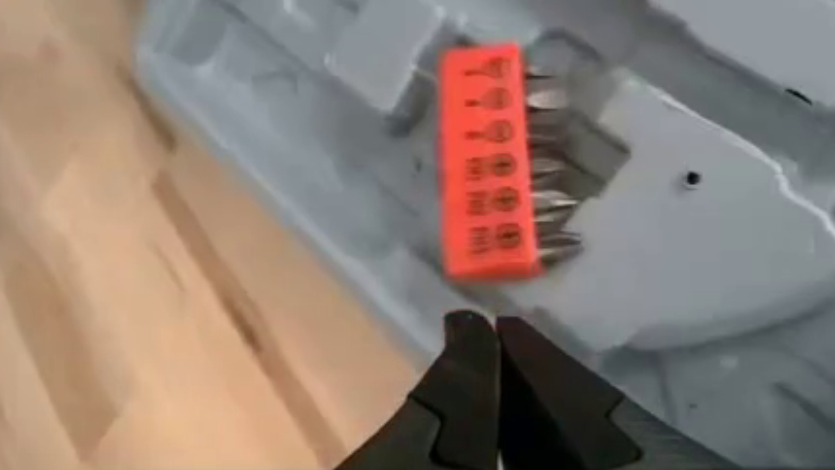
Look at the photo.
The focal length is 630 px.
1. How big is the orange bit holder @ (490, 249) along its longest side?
I'd put the orange bit holder @ (490, 249) at 1.8 in.
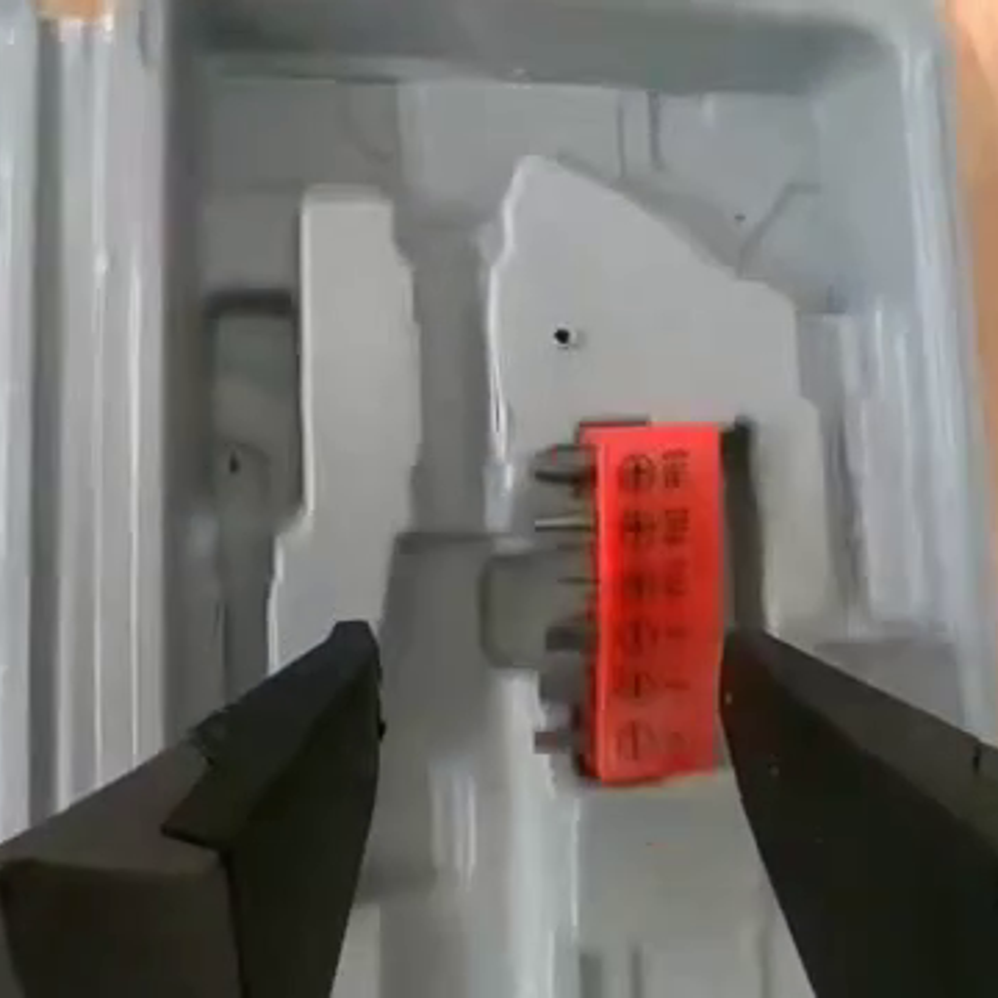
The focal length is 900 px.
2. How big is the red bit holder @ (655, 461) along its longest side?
I'd put the red bit holder @ (655, 461) at 1.9 in.
